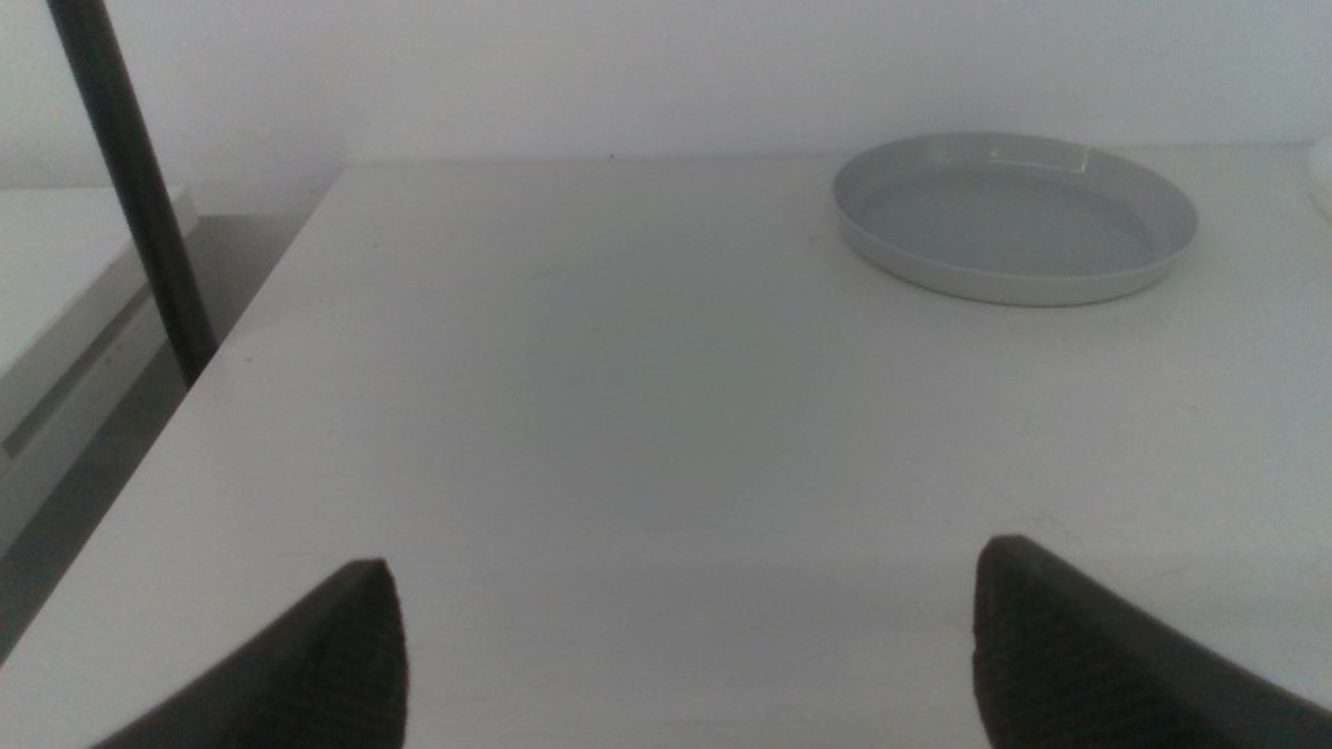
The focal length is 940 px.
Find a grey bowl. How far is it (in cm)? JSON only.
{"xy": [1016, 215], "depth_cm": 54.0}
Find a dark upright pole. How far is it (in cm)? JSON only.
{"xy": [134, 188], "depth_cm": 39.5}
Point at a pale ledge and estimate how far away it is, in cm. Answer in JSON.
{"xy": [84, 313], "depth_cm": 49.3}
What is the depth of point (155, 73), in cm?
59.0
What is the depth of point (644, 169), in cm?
62.0
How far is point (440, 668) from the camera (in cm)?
28.5
